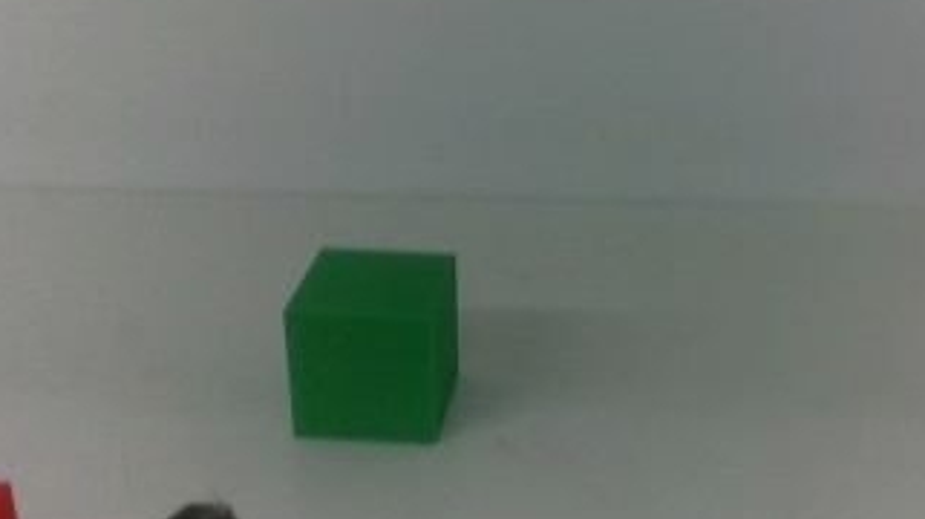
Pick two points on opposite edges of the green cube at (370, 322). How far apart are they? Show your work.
Actual size ≈ 7.1 cm
Opposite edges: (370, 252), (370, 442)
Size in pixels = 442 − 252 = 190 px
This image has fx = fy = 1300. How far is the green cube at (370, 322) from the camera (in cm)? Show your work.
Distance from the camera = focal length × actual size / size in pixels = 1300 × 7.1 / 190 = 48.6 cm
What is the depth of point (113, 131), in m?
0.656
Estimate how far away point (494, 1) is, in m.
0.629
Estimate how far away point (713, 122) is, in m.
0.659
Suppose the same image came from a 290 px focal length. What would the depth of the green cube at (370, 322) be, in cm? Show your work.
Distance from the camera = focal length × actual size / size in pixels = 290 × 7.1 / 190 = 10.8 cm
